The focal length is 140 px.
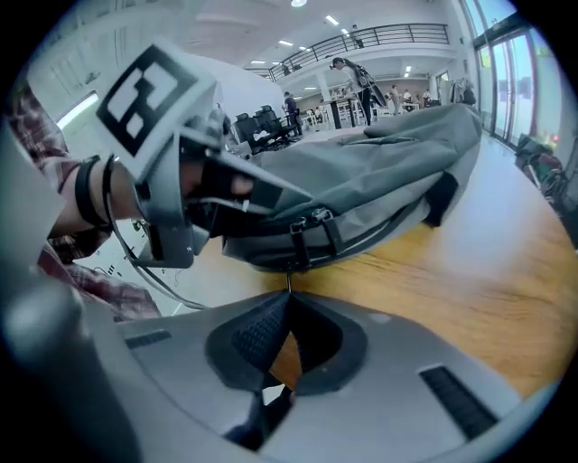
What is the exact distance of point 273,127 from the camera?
2839 mm

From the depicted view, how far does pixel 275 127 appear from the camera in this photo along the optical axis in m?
2.854

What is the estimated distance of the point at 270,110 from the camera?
2.798m
